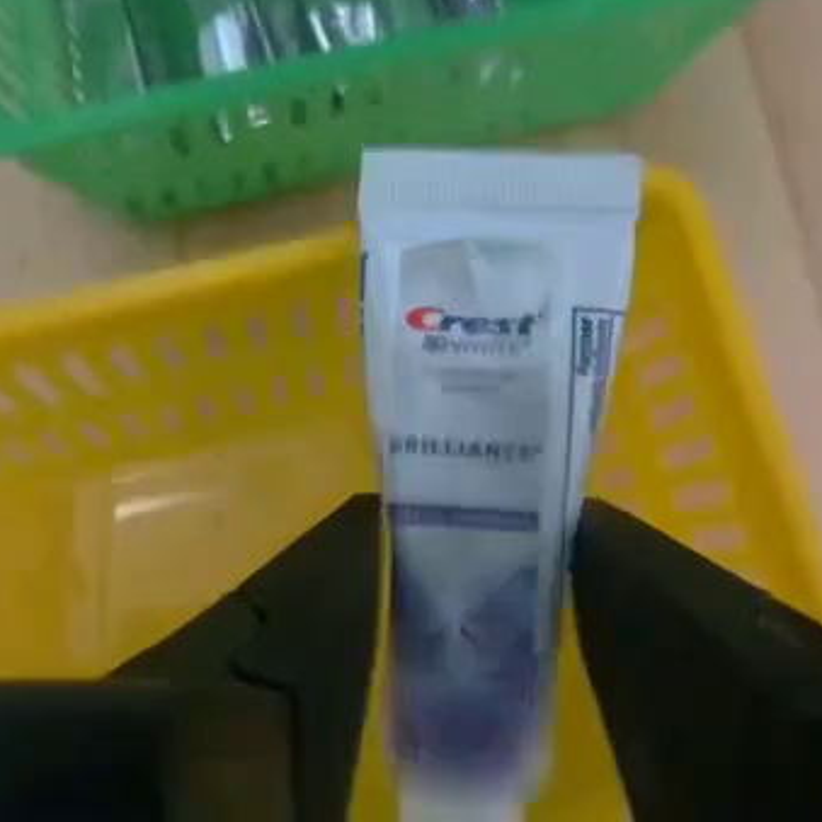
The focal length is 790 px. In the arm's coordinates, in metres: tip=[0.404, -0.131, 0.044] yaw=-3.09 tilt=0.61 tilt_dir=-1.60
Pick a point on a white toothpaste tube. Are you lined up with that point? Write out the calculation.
White toothpaste tube: at (483, 411)
Going straight down, the gripper lands at: (490, 522)
Offset right in the picture: about -0.003 m
Offset up in the picture: about 0.011 m
Picture right, in the arm's axes = (cos(yaw), sin(yaw)) = (cos(-3.09), sin(-3.09)) = (-0.999, -0.052)
Picture up, in the arm's axes = (-sin(yaw), cos(yaw)) = (0.052, -0.999)
Move = offset right * picture right + offset up * picture up = -0.003 * (-0.999, -0.052) + 0.011 * (0.052, -0.999) = (0.004, -0.011) m
New position = tip + move = (0.404, -0.131) + (0.004, -0.011) = (0.408, -0.142) m
Length of the move = sqrt(0.004^2 + (-0.011)^2) = 0.012 m
Lined up (within 0.02 m)? 0.012 < 0.02, so yes
